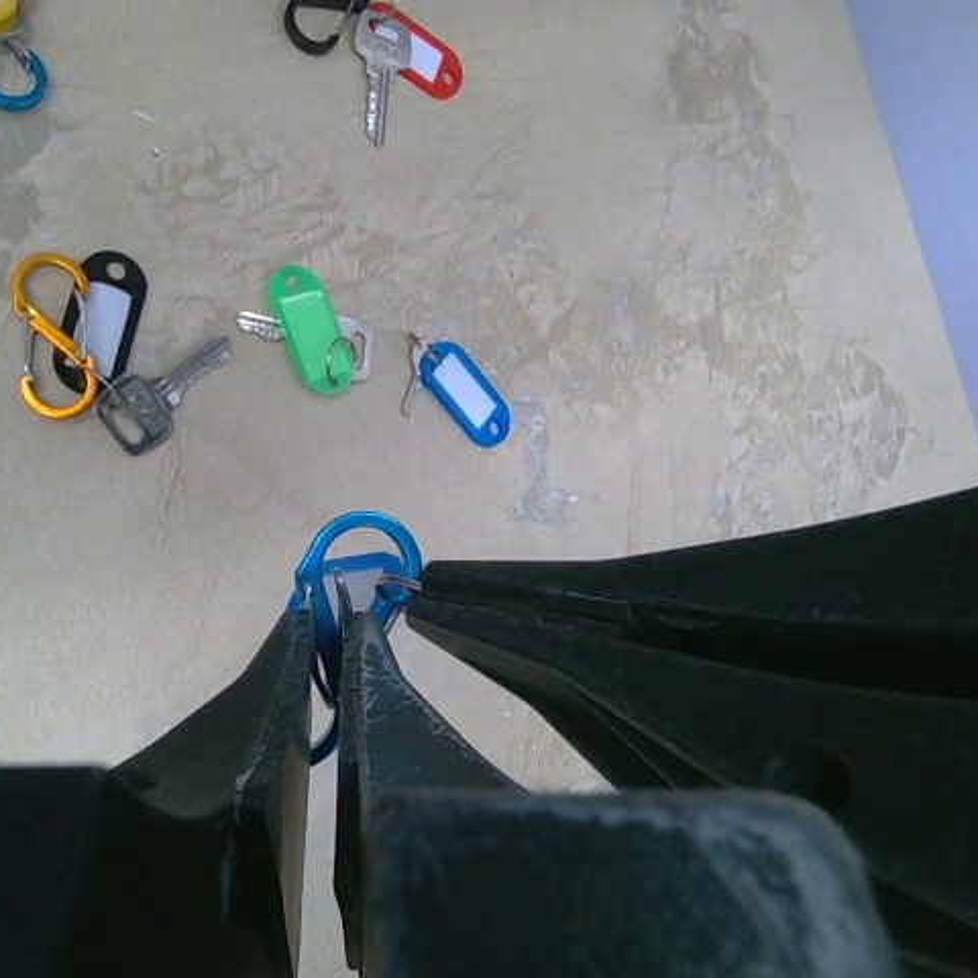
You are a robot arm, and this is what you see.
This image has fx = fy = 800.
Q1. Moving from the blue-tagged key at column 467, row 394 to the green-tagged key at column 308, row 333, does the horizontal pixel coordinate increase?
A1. no

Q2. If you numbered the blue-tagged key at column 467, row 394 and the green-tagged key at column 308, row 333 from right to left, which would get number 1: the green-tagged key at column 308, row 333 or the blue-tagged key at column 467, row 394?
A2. the blue-tagged key

